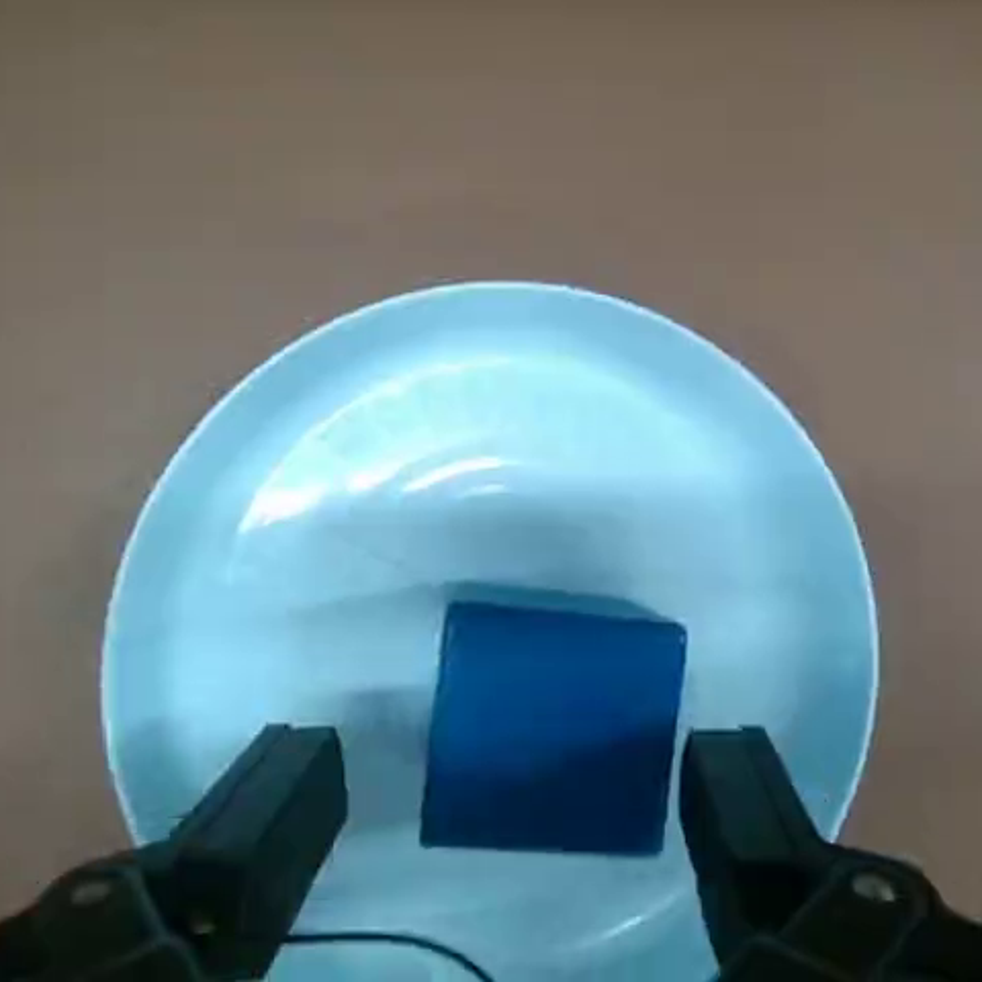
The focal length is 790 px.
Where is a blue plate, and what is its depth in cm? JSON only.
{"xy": [320, 492], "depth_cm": 19.8}
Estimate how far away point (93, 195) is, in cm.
19.5
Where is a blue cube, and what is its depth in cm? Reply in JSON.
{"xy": [553, 721], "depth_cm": 16.1}
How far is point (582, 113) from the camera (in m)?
0.22
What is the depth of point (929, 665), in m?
0.23
